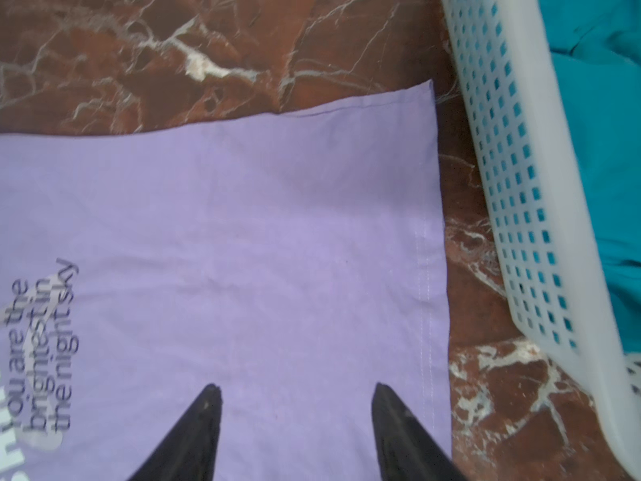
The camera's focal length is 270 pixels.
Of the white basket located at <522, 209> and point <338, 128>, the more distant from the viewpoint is point <338, 128>.
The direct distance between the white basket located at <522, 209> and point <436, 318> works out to 9.6 centimetres.
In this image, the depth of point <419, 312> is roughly 22.1 centimetres.
